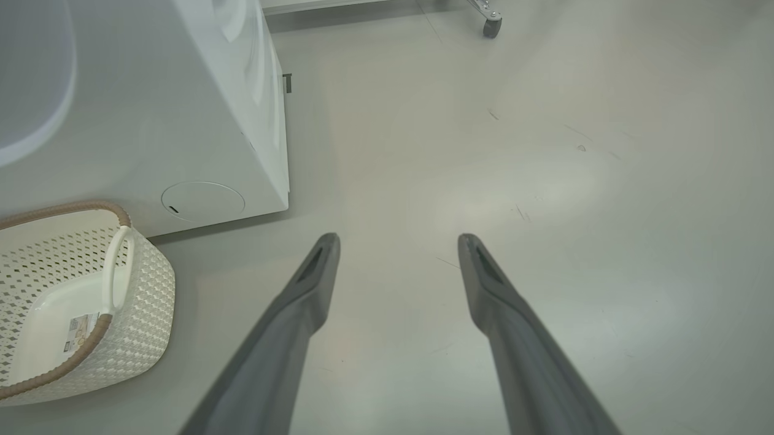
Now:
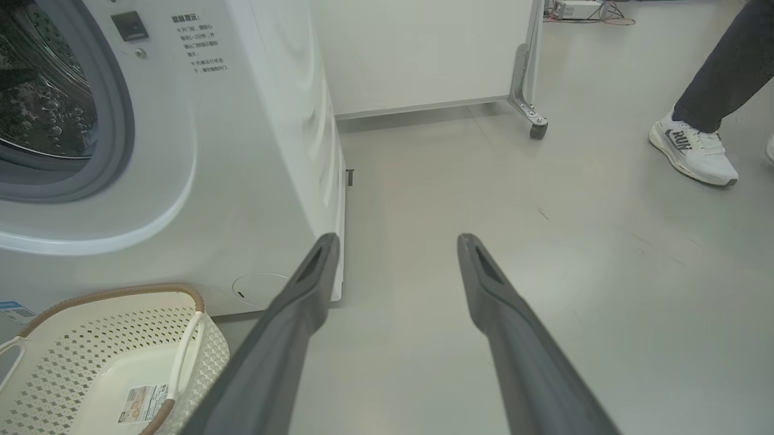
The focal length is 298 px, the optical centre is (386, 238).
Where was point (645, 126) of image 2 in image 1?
[600, 20]
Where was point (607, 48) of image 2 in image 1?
out of view
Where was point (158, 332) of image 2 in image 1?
[89, 258]
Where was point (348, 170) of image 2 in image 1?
[285, 74]
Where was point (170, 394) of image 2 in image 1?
[106, 310]
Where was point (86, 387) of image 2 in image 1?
[19, 323]
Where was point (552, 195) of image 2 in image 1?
[503, 96]
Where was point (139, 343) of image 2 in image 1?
[69, 273]
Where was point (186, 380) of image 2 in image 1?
[122, 296]
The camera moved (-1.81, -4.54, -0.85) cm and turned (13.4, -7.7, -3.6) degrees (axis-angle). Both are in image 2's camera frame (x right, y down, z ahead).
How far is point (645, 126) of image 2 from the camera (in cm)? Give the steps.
Match in image 1: (600, 20)
Lens distortion: too large to triangulate
Depth ≈ 92.2 cm
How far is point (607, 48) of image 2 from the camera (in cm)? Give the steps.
Match in image 1: out of view, so can't triangulate
Depth ≈ 153.2 cm
